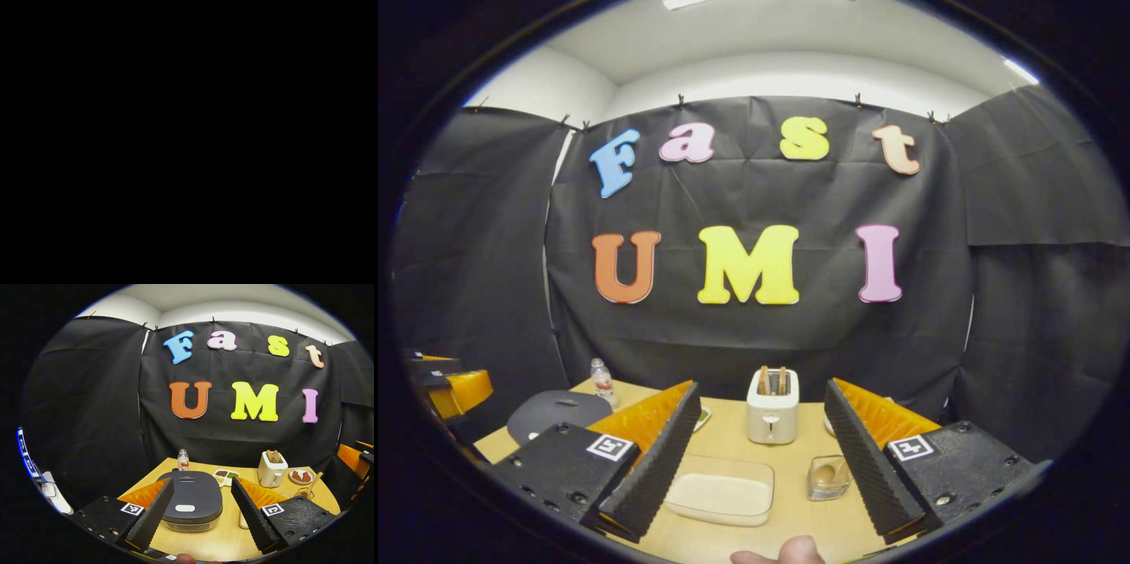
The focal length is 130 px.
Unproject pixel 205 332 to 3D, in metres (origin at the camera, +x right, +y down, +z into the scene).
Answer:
(0.108, -0.848, 0.735)

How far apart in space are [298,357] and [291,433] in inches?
26.59

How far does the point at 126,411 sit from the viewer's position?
855 mm

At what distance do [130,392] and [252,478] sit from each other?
105.1 cm

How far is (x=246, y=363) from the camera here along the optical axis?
68.9 centimetres

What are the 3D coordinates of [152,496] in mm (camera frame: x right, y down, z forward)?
(-35, 74, 94)

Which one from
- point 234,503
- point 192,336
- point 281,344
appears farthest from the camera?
point 192,336

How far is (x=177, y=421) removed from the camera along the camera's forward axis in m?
0.922

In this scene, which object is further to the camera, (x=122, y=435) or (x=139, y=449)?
(x=139, y=449)

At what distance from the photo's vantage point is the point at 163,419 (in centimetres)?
94.3

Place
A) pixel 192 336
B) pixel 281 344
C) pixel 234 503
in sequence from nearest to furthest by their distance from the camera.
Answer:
pixel 234 503 → pixel 281 344 → pixel 192 336

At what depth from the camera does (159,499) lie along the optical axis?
0.088 metres

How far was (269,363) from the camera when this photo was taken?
61.7 centimetres

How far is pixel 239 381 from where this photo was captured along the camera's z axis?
74.5cm

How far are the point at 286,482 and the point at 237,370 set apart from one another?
862 mm

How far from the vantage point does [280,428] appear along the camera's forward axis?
0.673 meters

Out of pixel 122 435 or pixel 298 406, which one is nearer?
pixel 298 406

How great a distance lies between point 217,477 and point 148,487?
23.57 inches

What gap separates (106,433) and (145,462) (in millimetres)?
466

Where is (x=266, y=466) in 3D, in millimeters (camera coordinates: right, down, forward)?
(363, 232, 460)

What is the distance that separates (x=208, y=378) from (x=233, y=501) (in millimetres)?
848

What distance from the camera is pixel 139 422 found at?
0.968m

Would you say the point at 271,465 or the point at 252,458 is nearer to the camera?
the point at 271,465
